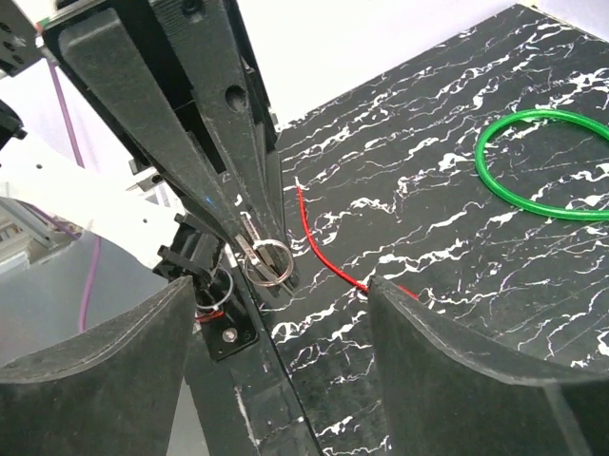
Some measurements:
The camera is separated from point column 120, row 206 by 45 cm.
Seen from the camera, of point column 155, row 314 and point column 428, row 183 the further one is point column 428, row 183.
In this image, the depth of point column 216, row 267 is roughly 49 cm.
The depth at point column 547, row 187 is 57 cm.
